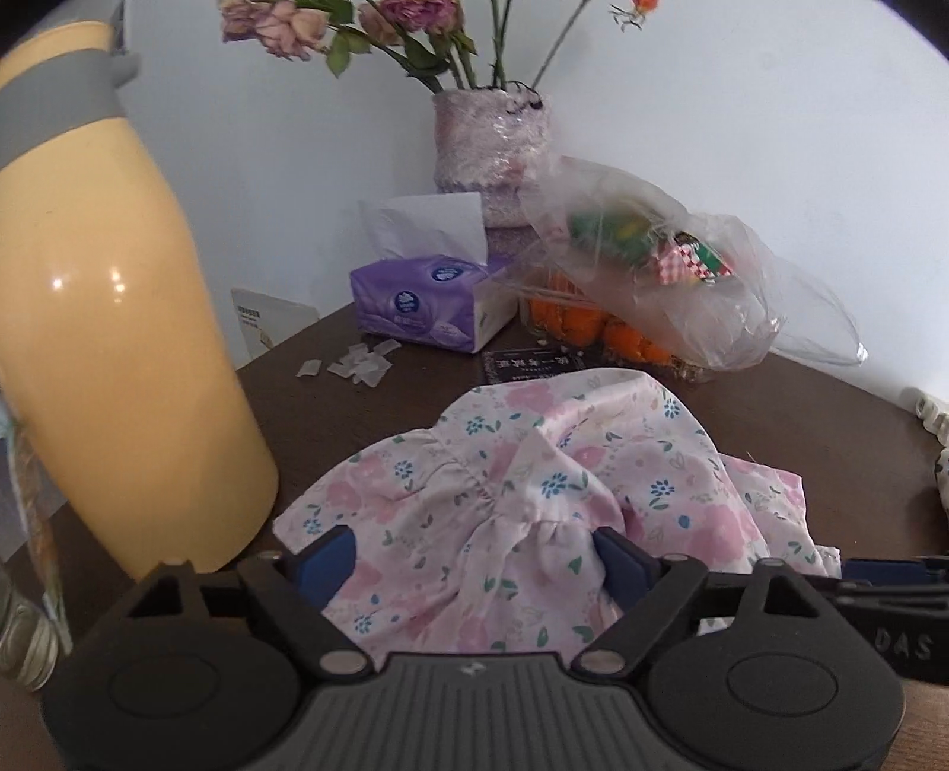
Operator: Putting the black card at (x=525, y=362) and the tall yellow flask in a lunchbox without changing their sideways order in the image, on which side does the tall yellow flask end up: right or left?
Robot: left
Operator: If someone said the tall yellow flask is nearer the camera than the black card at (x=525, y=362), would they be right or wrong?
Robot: right
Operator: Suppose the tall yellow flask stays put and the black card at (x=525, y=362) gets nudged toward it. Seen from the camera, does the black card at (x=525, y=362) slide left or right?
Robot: left
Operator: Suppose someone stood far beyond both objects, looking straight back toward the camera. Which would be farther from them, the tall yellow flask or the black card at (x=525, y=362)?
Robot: the tall yellow flask
